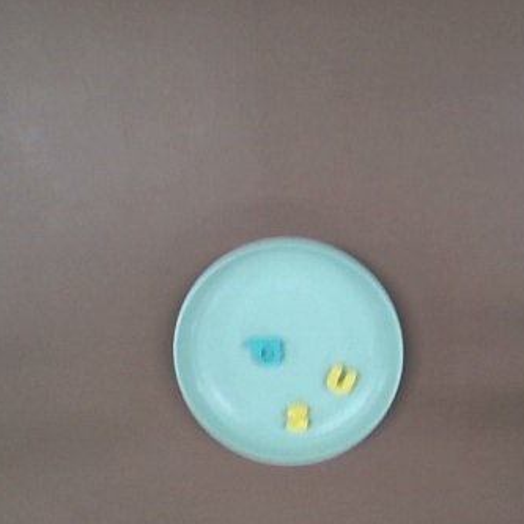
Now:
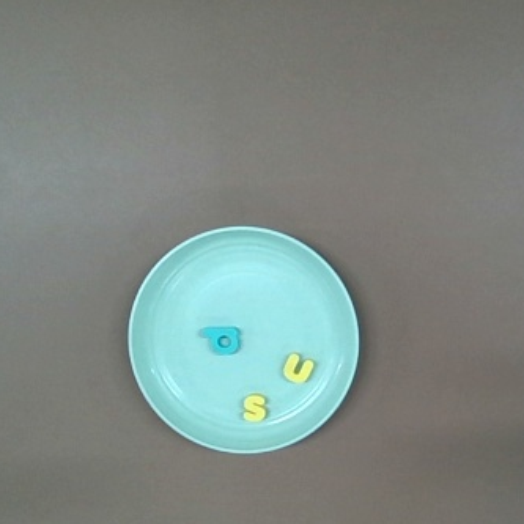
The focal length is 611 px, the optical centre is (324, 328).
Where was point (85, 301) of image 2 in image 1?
[130, 312]
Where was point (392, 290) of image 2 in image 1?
[437, 302]
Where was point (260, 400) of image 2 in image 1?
[303, 411]
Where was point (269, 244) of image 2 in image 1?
[314, 257]
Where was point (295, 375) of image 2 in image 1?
[338, 386]
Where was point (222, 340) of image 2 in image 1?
[266, 352]
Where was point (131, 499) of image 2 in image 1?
[176, 504]
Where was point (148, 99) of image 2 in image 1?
[191, 109]
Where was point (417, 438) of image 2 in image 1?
[460, 449]
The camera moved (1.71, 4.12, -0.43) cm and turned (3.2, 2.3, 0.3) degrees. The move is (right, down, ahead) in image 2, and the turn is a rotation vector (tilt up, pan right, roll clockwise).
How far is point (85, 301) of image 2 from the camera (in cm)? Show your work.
Same point in image 1: (130, 312)
Lens distortion: small
With the camera's turn undone = (130, 312) rotated by (-3.2, -2.3, -0.3) degrees = (103, 347)
Disparity in y = 347 - 301 = 46 px
Pixels from centre = 347 - 328 = 19 px
Depth = (focal length × move down - pixels from centre × move ahead) / disparity = (611 × 4.12 - 19 × (-0.43)) / 46 = (2517.32 - (-8.17)) / 46 = 2525.49 / 46 = 54.9 cm
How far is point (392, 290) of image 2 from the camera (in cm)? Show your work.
Same point in image 1: (437, 302)
Lens distortion: small
With the camera's turn undone = (437, 302) rotated by (-3.2, -2.3, -0.3) degrees = (412, 336)
Disparity in y = 336 - 290 = 46 px
Pixels from centre = 336 - 328 = 8 px
Depth = (focal length × move down - pixels from centre × move ahead) / disparity = (611 × 4.12 - 8 × (-0.43)) / 46 = (2517.32 - (-3.44)) / 46 = 2520.76 / 46 = 54.8 cm
